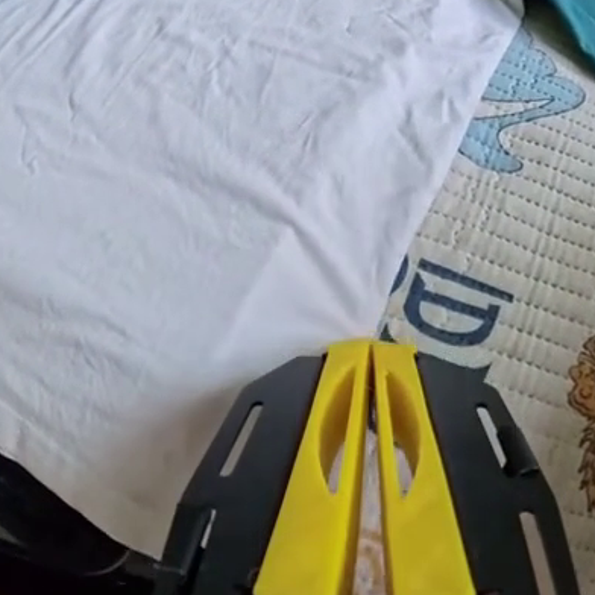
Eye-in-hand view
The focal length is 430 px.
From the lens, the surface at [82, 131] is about 15.1 inches away.
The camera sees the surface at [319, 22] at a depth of 15.6 inches.
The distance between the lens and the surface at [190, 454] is 11.3 inches.
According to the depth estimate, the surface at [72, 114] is 15.5 inches from the camera.
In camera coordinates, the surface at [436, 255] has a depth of 13.0 inches.
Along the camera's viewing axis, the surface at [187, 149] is 14.0 inches out.
